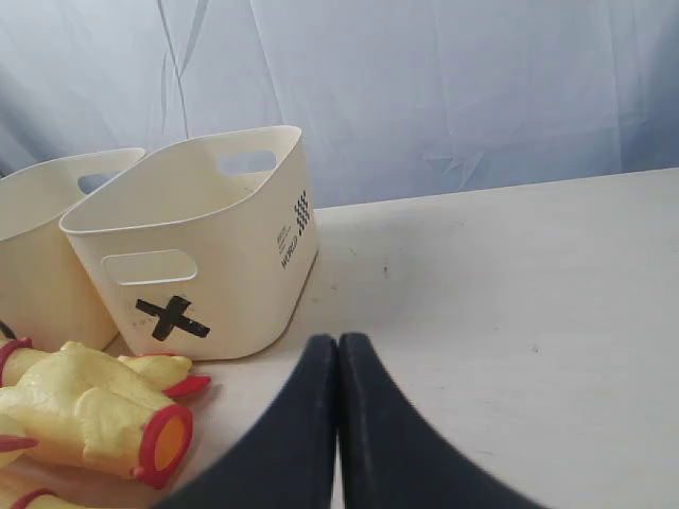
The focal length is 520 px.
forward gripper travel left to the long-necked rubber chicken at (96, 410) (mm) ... 169
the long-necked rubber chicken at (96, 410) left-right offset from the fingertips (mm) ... 148 left
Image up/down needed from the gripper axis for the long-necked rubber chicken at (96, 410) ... down
